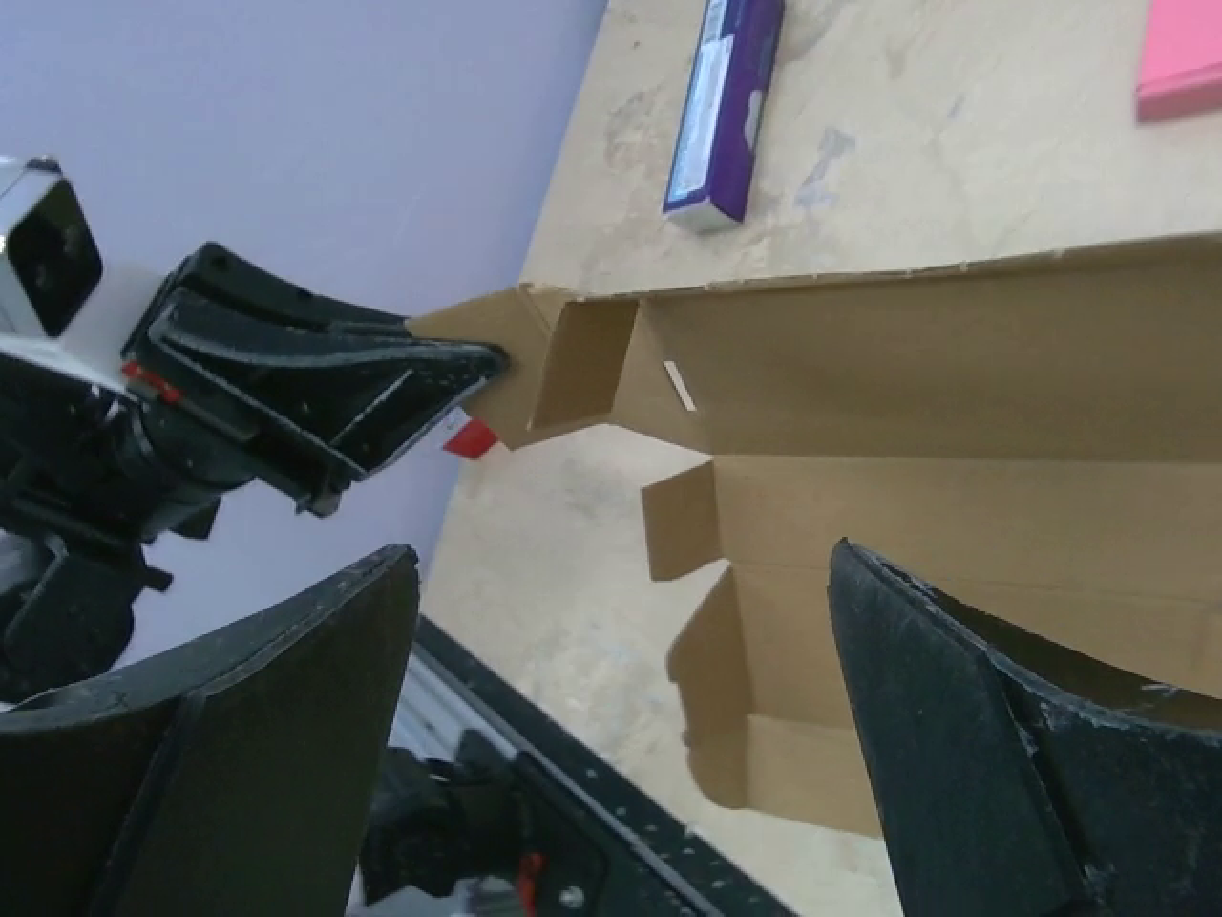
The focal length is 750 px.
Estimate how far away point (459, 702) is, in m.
0.68
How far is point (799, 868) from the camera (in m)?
0.41
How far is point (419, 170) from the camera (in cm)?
70.9
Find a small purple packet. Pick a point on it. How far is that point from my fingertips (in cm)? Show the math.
Where the fingertips would meet: at (619, 560), depth ≈ 14.9 cm
Small purple packet: at (728, 92), depth ≈ 53.7 cm
Ahead = object depth - fingertip depth = 53.7 - 14.9 = 38.8 cm
Right of the fingertips ≈ 7.5 cm
Down from the fingertips ≈ -28.9 cm
Straight-line distance = √(ahead² + right² + down²) = √(38.8² + 7.5² + (-28.9)²) = 49.0 cm
